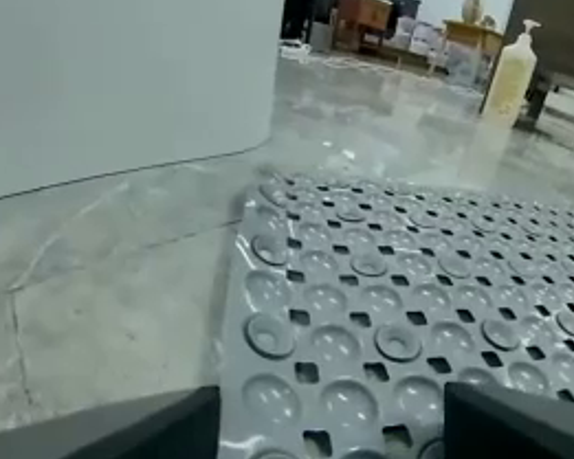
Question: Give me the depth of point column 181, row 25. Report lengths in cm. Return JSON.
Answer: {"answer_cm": 22.7}

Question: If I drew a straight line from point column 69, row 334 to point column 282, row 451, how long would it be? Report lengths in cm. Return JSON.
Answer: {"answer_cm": 9.8}

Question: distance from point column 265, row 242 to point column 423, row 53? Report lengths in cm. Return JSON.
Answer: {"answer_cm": 573.1}

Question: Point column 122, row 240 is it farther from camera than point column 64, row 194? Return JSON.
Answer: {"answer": false}

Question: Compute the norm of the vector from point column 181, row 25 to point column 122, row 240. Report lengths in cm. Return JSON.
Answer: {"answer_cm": 16.5}

